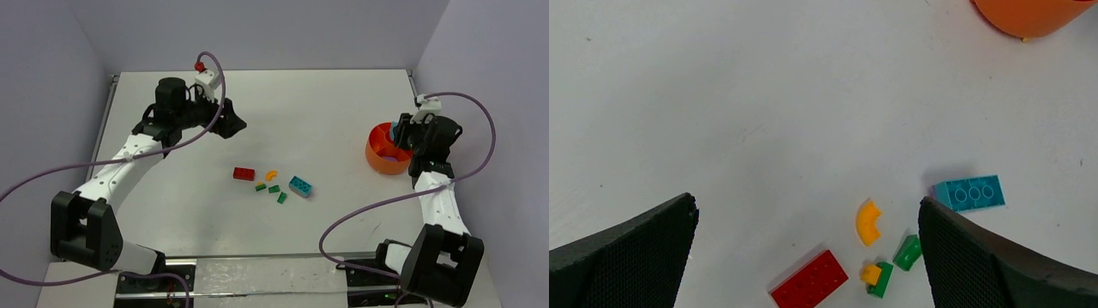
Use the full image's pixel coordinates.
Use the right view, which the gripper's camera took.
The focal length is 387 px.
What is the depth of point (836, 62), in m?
0.422
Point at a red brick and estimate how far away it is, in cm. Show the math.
Position in the image: (809, 286)
Edge pixels: (798, 271), (821, 301)
Apparent size = sqrt((821 - 798)^2 + (301 - 271)^2) = 38 px
True size ≈ 3.3 cm
Distance from the camera = focal length * true size / apparent size = 387 * 3.3 / 38 = 33.6 cm
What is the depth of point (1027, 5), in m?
0.438
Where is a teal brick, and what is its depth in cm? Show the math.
Position in the image: (970, 194)
Edge pixels: (964, 178), (969, 210)
Apparent size = sqrt((969 - 964)^2 + (210 - 178)^2) = 32 px
True size ≈ 3.2 cm
Distance from the camera = focal length * true size / apparent size = 387 * 3.2 / 32 = 38.7 cm
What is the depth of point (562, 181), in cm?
31.7
